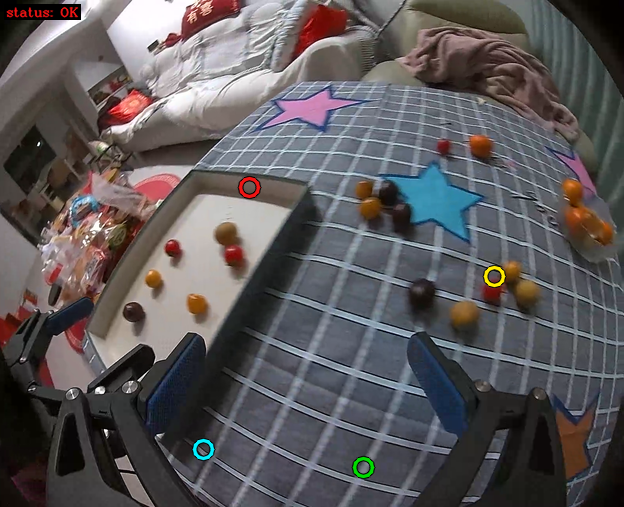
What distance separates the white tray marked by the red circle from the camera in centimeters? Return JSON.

{"estimate_cm": 29.3}

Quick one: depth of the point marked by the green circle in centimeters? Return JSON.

{"estimate_cm": 12.5}

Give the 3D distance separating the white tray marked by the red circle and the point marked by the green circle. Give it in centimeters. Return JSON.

{"estimate_cm": 32.0}

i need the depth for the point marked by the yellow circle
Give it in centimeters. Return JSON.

{"estimate_cm": 18.2}

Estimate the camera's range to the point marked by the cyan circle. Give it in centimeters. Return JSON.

{"estimate_cm": 14.6}

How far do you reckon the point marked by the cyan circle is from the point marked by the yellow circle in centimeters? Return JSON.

{"estimate_cm": 31.7}

